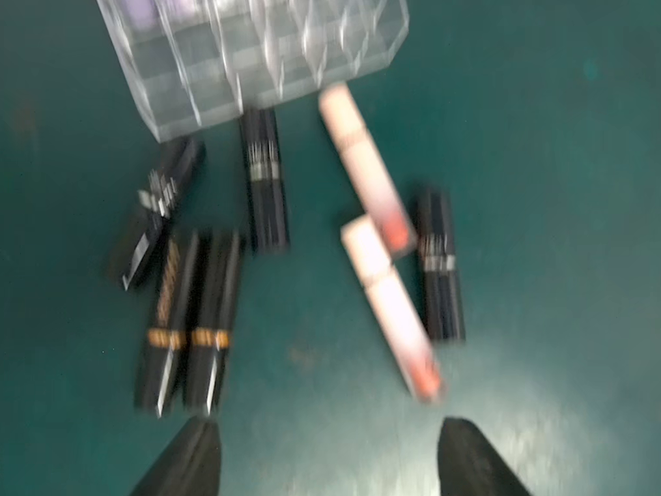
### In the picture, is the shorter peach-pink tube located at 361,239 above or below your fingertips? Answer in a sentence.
In the picture, the shorter peach-pink tube located at 361,239 is above the fingertips.

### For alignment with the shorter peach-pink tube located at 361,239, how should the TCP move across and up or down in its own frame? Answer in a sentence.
The in-plane displacement from the gripper axis to the shorter peach-pink tube located at 361,239 amounts to 0.016 m right and 0.034 m down.

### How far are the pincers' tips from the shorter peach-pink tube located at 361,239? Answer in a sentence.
The shorter peach-pink tube located at 361,239 is located 0.139 m from the end effector's fingertips.

